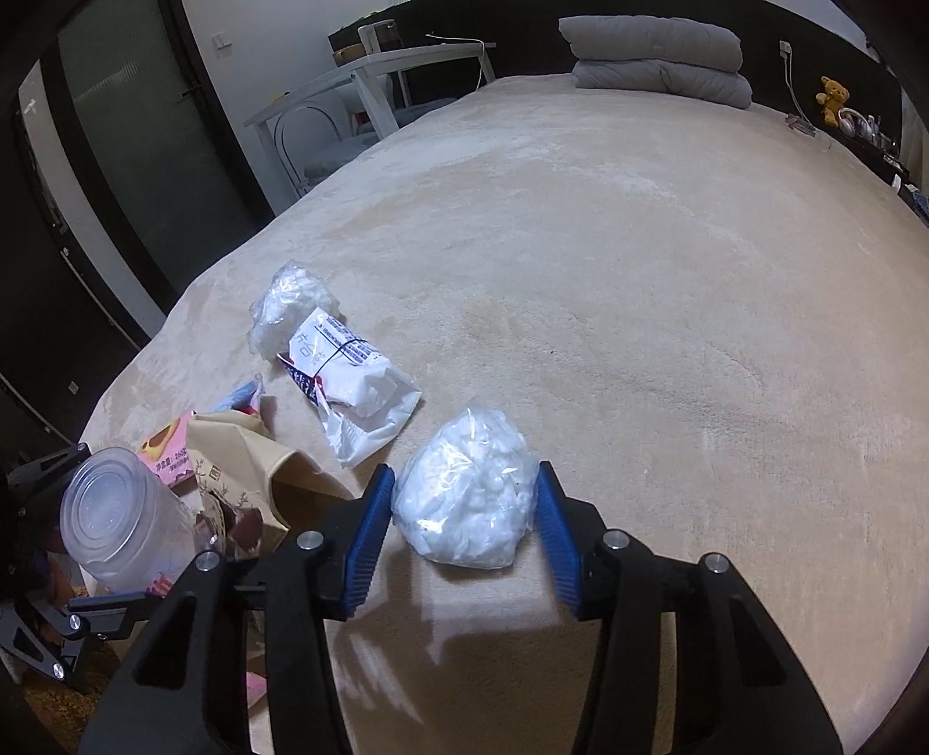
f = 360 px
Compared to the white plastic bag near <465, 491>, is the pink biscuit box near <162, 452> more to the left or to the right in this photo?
left
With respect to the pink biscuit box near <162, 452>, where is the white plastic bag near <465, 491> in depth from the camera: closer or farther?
closer
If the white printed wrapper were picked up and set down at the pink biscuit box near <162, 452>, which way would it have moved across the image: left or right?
left
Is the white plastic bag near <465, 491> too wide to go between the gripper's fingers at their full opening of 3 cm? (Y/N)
Y
